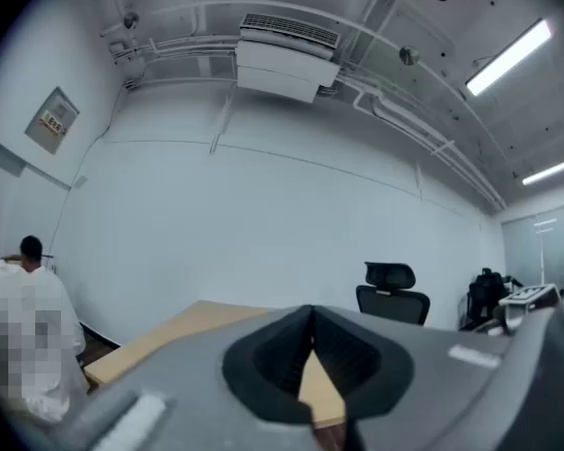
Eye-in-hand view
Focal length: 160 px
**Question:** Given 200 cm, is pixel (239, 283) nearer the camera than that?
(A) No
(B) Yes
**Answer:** (B) Yes

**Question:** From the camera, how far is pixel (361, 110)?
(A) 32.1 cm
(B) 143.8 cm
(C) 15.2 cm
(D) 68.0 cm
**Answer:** (B) 143.8 cm

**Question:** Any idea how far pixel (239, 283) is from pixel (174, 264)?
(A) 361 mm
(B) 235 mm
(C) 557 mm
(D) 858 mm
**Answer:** (C) 557 mm

